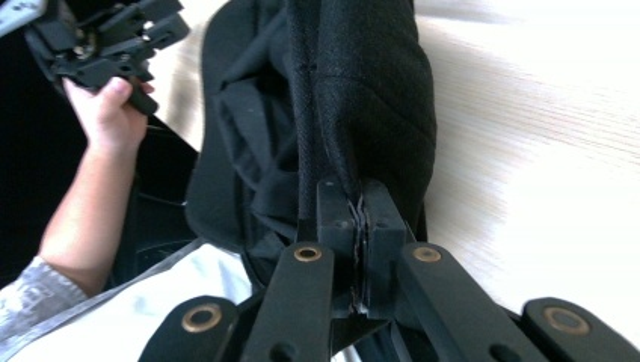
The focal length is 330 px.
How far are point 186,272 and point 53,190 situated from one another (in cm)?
111.1

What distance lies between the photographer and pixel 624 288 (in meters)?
0.14

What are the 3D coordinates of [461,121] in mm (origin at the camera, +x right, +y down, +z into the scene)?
(81, -34, 187)

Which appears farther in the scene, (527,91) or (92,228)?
(92,228)

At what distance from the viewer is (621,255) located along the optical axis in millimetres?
144

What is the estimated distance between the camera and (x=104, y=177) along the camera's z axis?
413 mm

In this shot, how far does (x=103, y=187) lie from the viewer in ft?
1.37

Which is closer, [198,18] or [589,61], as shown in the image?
[589,61]

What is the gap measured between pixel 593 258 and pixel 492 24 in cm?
12.5

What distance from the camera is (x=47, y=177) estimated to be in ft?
3.61

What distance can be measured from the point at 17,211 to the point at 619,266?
1.49 m

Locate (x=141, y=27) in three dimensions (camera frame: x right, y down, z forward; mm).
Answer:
(-192, -165, 351)

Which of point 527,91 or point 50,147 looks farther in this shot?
point 50,147

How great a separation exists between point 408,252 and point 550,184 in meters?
0.13

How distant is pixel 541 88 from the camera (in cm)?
15.8

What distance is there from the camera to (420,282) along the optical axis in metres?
0.06

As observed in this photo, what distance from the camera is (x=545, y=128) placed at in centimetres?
15.9

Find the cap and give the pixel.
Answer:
(363, 91)
